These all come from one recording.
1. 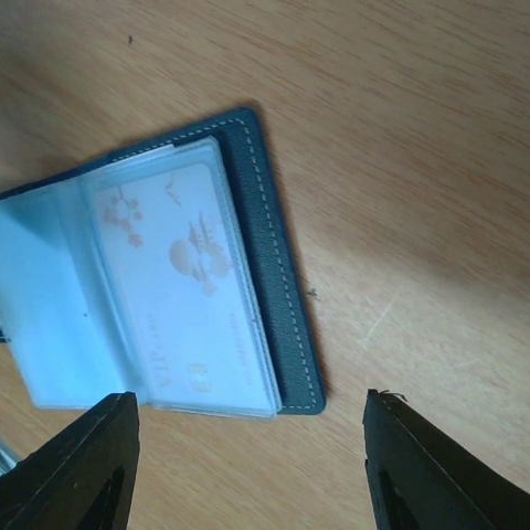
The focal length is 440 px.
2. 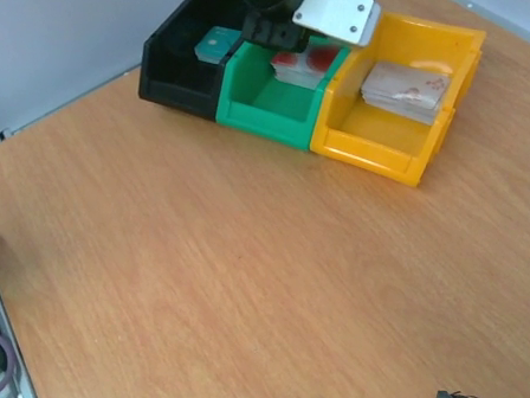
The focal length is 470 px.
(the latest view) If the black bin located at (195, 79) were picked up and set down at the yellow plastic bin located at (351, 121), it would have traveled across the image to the right.
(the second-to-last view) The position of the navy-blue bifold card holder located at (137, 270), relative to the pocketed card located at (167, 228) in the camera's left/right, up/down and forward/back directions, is 1.3 cm to the left, 1.4 cm down and 1.2 cm forward.
